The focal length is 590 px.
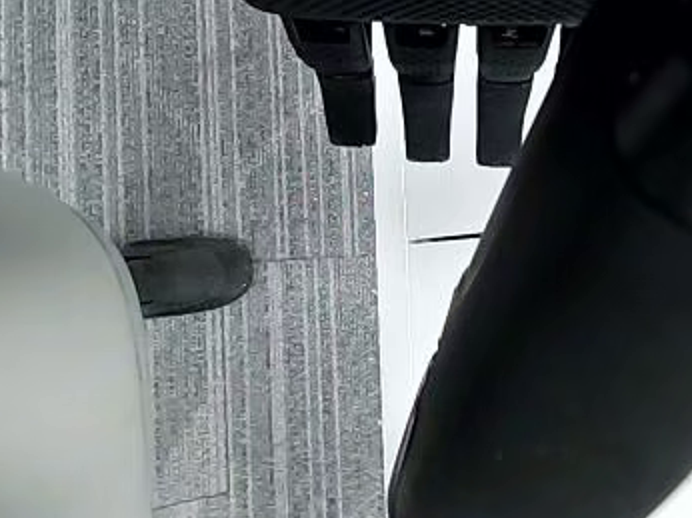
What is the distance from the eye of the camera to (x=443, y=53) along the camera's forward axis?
0.127 metres

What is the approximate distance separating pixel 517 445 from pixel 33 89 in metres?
0.608

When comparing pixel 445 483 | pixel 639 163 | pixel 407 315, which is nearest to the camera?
pixel 639 163

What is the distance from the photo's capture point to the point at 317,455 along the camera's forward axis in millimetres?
629

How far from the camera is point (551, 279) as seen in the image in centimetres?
4.4

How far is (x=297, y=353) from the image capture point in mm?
622

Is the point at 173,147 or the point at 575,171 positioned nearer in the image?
the point at 575,171

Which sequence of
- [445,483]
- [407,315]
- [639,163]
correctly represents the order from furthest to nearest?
[407,315] > [445,483] > [639,163]

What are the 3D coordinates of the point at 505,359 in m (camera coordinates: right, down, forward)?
(0.013, 0.008, 0.049)

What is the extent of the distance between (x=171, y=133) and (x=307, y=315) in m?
0.216

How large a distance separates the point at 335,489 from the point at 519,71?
0.579 m

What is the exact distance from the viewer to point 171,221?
0.594 m

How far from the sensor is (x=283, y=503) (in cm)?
62.1

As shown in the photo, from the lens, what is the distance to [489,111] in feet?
0.472

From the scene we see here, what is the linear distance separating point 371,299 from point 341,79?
0.506 meters

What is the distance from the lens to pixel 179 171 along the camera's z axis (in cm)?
59.6

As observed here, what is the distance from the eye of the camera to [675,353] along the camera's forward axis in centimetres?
4.4

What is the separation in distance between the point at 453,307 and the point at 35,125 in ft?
1.946

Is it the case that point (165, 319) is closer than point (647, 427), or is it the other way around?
point (647, 427)

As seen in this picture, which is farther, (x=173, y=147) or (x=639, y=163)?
(x=173, y=147)

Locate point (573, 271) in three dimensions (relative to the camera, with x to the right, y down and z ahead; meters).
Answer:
(0.017, 0.001, 0.043)

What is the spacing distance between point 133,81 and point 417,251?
12.03 inches

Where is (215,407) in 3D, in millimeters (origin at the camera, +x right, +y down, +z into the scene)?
(-116, 135, 603)
